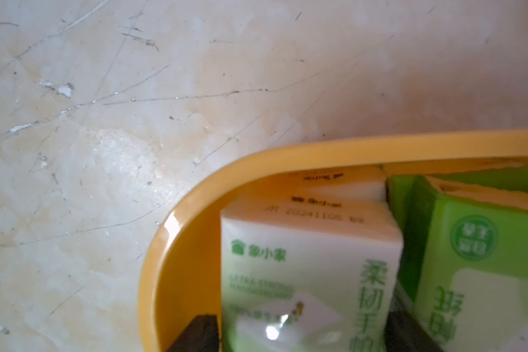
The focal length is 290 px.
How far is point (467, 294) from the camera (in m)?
0.08
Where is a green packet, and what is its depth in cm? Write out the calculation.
Location: (311, 252)
Edges: (221, 299), (386, 321)
Apparent span = √((386 - 221)² + (321 - 299)²) = 166 px
Real span ≈ 4.9 cm
Depth = focal length × real span / apparent span = 290 × 4.9 / 166 = 8.6 cm
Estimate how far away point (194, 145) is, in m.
0.14
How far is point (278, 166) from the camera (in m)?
0.07
